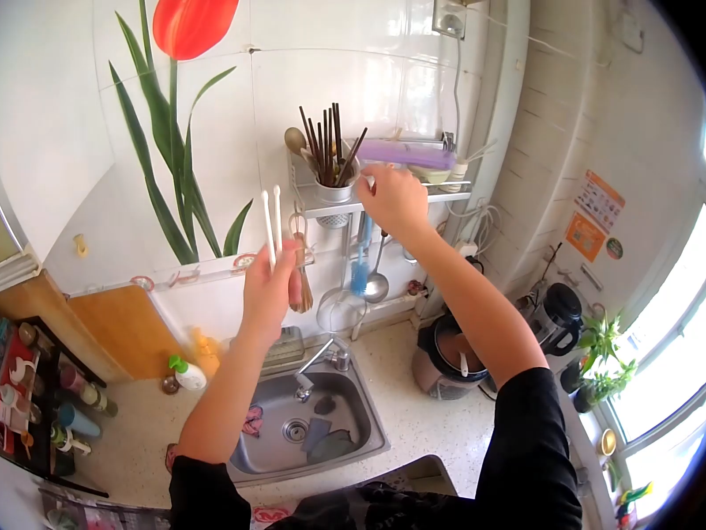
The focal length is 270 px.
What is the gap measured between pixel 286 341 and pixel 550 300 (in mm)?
898

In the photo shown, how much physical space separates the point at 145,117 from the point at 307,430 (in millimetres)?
1123

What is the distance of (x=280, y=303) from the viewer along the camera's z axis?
337mm

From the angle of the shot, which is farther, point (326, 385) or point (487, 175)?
point (326, 385)

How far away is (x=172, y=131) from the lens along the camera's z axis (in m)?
0.37

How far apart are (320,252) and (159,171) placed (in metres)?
0.45

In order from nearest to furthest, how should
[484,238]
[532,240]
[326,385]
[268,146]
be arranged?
[268,146] < [532,240] < [484,238] < [326,385]

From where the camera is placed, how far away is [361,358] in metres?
0.99

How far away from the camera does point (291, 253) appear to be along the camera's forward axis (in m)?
0.36

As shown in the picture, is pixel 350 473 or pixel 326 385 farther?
pixel 326 385

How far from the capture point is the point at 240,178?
0.50 metres

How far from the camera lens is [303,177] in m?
0.49

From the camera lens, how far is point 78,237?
1.261ft

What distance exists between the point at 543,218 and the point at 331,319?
2.448ft

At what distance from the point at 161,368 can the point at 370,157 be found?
3.149 ft

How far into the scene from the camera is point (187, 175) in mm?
446

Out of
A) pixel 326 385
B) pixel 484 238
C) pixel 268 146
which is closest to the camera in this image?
pixel 268 146

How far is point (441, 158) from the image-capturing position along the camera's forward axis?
0.54 m

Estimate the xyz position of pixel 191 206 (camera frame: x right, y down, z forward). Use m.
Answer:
(-0.337, -0.123, 0.491)

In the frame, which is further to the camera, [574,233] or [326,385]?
[326,385]

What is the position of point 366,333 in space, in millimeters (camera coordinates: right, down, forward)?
(57, 271, 1064)

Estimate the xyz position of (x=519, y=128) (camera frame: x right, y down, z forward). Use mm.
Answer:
(544, -418, 666)

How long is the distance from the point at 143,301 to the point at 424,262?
0.71 m
